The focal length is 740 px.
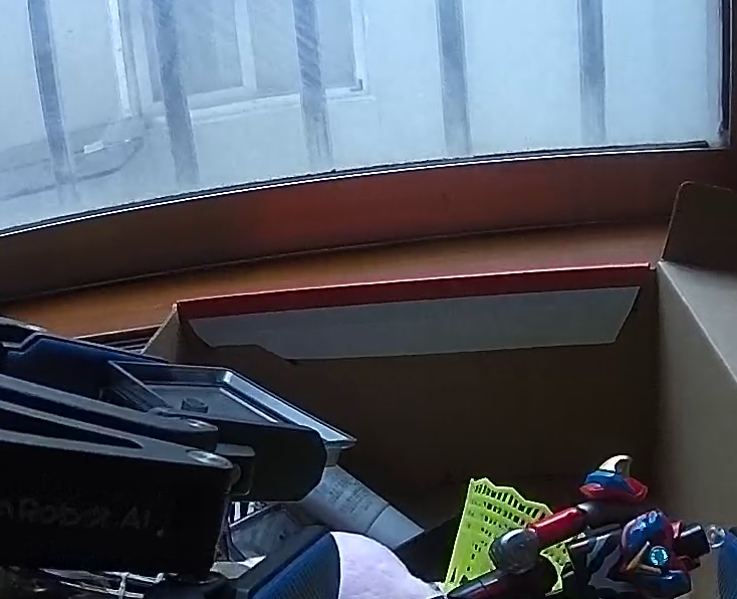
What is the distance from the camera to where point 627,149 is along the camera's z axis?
18.34 inches

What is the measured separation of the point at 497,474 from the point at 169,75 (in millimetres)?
425

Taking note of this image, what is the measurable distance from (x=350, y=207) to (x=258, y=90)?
0.181m

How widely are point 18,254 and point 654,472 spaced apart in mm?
441

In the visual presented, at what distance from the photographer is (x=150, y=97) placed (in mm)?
603

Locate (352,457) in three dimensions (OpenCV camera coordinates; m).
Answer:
(-0.009, 0.082, 0.386)

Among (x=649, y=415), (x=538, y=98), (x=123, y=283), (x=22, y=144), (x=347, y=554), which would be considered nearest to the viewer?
(x=347, y=554)

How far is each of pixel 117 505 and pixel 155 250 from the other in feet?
1.348

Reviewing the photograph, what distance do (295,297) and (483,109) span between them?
28.6cm

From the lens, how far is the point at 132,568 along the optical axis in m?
0.107

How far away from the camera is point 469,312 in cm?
35.2

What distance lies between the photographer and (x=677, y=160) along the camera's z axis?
460 mm

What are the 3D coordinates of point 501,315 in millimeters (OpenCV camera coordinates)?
(63, 7, 350)

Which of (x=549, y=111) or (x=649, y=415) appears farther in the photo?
(x=549, y=111)

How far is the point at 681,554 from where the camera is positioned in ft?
0.391

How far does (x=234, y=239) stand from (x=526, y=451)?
239mm

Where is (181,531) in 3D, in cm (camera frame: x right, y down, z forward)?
(-3.1, 3.5, 11.1)

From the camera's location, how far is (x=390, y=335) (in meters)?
0.362

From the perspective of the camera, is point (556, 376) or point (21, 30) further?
point (21, 30)

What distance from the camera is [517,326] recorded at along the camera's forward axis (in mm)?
350

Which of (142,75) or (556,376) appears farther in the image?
(142,75)

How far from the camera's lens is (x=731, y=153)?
0.453m

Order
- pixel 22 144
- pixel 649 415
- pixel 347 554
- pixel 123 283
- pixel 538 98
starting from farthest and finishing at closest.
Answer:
pixel 22 144 → pixel 538 98 → pixel 123 283 → pixel 649 415 → pixel 347 554
